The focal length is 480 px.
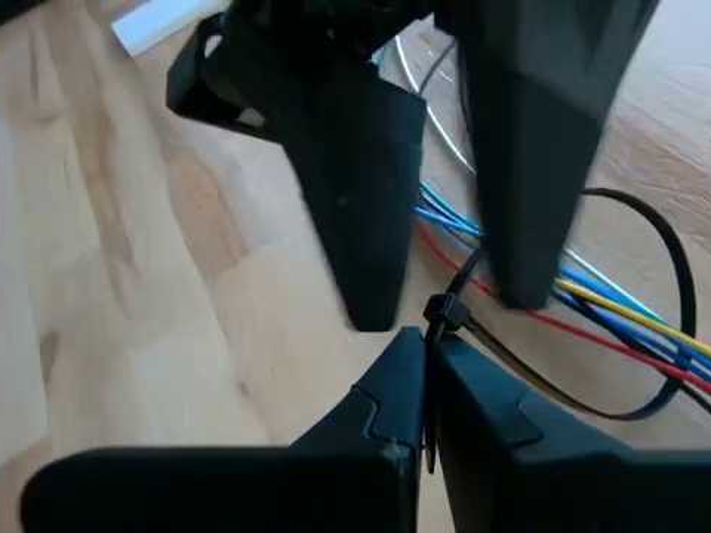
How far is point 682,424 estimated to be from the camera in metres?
0.147

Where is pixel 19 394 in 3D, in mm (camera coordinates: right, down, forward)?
(-158, 61, 235)

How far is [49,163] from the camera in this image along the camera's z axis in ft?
1.096

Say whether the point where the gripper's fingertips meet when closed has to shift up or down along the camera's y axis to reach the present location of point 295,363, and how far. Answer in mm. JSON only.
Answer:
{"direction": "down", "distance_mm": 21}

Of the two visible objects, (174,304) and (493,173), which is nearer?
(493,173)

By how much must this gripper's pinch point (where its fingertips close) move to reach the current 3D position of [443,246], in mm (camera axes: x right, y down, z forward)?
(22, -27, 100)

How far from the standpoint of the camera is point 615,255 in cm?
18.3

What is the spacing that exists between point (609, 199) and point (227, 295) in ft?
0.575

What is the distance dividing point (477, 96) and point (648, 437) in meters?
0.132

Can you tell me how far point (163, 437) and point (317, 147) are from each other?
0.148m

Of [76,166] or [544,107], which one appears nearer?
[544,107]

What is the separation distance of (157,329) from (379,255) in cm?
15.7

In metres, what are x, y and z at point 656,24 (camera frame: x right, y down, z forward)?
(0.157, -0.126, 0.239)

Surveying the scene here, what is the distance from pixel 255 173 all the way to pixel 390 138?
0.154m

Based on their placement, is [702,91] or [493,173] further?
[702,91]

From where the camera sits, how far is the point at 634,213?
18.9 cm

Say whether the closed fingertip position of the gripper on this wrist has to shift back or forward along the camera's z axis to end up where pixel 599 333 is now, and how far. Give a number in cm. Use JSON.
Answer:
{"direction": "forward", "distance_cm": 6.1}

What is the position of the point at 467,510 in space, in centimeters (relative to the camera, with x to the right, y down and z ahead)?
(1.8, 3.8, 7.4)

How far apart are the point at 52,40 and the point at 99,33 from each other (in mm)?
55

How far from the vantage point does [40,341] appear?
24.9 cm

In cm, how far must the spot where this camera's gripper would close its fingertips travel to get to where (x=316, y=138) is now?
5.5

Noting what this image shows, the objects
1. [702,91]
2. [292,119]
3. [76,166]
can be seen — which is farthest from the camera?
[76,166]

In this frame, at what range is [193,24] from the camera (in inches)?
14.83

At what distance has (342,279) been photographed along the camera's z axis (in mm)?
109

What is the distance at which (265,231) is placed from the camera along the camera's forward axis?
243mm

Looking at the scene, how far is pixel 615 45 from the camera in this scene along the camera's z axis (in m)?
0.084

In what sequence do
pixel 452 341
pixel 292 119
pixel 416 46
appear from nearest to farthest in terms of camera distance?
pixel 452 341
pixel 292 119
pixel 416 46
